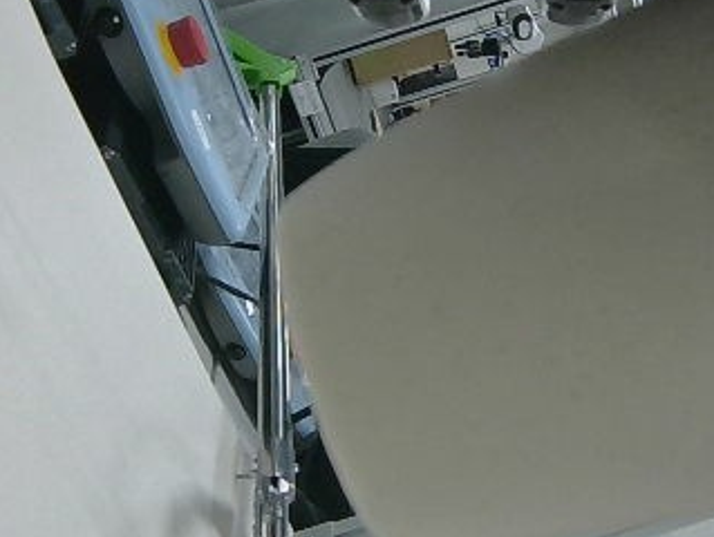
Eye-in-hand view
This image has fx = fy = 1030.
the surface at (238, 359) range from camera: 710 mm
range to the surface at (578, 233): 108 mm
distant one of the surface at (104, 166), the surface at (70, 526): The surface at (104, 166)
